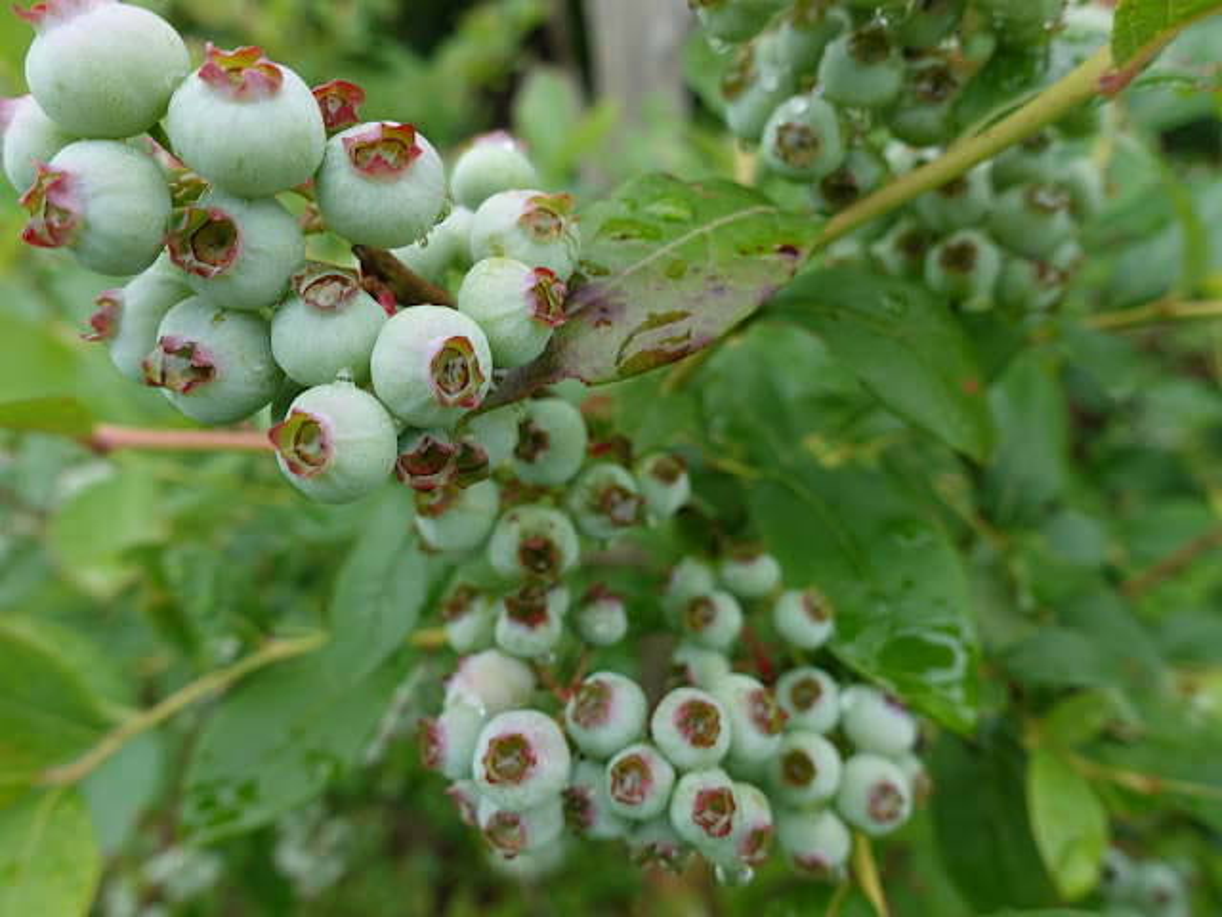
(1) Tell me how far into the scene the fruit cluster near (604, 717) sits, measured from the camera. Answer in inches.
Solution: 4.4
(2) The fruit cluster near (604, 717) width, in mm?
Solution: 40
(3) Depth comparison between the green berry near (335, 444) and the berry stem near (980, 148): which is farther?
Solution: berry stem
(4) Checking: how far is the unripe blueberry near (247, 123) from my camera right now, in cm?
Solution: 8.2
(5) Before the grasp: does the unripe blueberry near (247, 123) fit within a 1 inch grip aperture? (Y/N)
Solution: Y
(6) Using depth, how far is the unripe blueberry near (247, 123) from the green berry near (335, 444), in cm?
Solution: 2.4
